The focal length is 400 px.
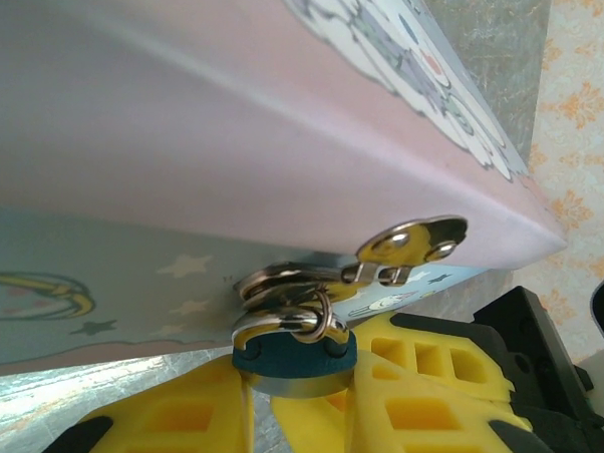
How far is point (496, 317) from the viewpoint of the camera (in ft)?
0.505

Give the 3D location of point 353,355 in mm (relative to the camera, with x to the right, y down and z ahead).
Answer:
(11, 26, 80)

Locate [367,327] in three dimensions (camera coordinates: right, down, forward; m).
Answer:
(0.020, 0.031, 0.121)

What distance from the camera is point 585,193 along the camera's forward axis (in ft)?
1.755

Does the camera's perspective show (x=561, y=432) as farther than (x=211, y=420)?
Yes

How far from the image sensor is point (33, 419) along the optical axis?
0.463ft

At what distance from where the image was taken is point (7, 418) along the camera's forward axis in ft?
0.444

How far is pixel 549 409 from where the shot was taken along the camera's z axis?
12.0 centimetres

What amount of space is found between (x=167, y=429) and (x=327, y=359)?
33 millimetres

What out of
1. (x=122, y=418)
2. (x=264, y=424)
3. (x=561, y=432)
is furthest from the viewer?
(x=264, y=424)

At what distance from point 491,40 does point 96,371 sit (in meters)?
0.413

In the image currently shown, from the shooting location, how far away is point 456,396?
0.234ft

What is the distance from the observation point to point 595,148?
0.524m

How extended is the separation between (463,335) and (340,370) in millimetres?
65

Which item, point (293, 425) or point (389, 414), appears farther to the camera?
point (293, 425)

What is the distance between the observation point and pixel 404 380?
0.078 metres

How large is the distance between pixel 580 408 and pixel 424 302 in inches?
9.24

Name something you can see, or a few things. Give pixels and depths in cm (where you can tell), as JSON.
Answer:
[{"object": "padlock", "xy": [290, 358], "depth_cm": 7.7}, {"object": "hasp", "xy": [408, 242]}, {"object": "cartoon-printed tin", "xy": [228, 120]}]
